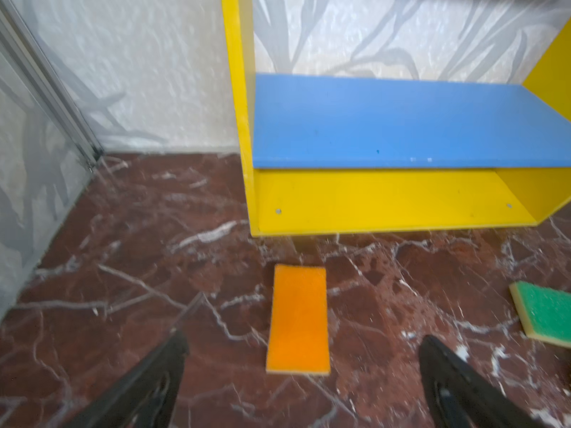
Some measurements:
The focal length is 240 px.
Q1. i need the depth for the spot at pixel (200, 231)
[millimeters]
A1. Around 380 mm.

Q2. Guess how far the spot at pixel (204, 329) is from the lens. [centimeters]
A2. It's about 29.6 cm away.

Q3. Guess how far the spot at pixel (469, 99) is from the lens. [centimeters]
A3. It's 37.5 cm away.

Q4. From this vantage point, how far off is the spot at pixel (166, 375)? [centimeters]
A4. Depth: 8.7 cm.

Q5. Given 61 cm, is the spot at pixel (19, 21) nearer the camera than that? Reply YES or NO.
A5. YES

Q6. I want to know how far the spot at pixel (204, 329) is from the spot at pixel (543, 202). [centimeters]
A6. Around 57.2 cm, point to point.

